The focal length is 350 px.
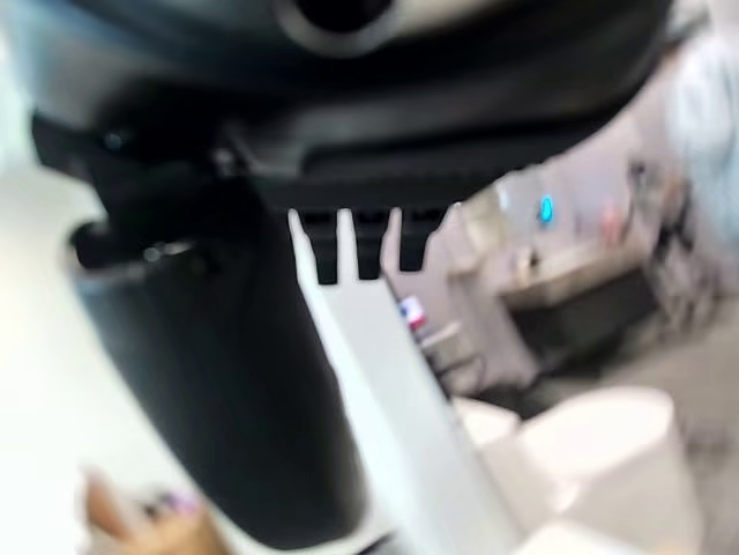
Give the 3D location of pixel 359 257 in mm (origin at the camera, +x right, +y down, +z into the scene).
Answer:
(-3, -12, 136)

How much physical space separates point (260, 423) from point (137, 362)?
2.9 centimetres

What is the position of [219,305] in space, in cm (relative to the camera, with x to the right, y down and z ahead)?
(-2.8, 0.3, 6.6)

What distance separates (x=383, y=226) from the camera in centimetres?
11.9

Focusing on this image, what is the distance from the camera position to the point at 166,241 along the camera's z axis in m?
0.06

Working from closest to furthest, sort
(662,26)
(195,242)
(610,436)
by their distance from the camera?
1. (662,26)
2. (195,242)
3. (610,436)

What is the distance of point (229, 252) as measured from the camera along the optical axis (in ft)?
0.21

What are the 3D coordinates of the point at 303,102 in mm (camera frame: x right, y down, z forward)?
(-9, -25, 47)

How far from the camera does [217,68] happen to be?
4.3 cm

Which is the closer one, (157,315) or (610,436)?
(157,315)

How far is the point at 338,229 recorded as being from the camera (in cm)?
10.9

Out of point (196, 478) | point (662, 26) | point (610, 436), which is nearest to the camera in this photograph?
point (662, 26)

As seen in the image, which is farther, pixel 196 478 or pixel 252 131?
pixel 196 478

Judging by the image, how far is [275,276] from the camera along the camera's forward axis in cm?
7.0

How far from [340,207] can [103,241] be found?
0.04 m

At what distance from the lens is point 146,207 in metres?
0.06

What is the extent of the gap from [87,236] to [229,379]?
36mm

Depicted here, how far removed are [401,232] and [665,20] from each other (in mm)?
86

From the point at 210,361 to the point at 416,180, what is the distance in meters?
0.06

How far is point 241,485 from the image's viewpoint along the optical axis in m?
0.09

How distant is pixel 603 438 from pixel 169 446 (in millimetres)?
1154

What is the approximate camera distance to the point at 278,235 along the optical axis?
0.07 metres

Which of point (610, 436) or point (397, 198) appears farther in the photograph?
point (610, 436)
